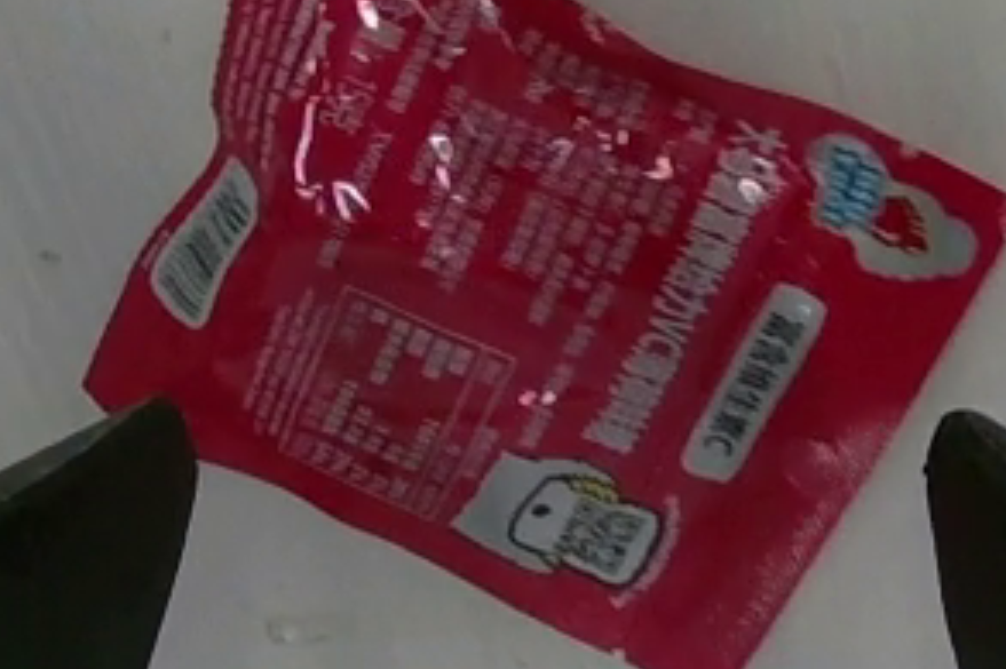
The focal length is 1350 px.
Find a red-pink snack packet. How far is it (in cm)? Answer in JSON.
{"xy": [578, 310], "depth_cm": 18.1}
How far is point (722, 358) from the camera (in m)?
0.18
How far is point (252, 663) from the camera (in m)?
0.21
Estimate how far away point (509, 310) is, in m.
0.18
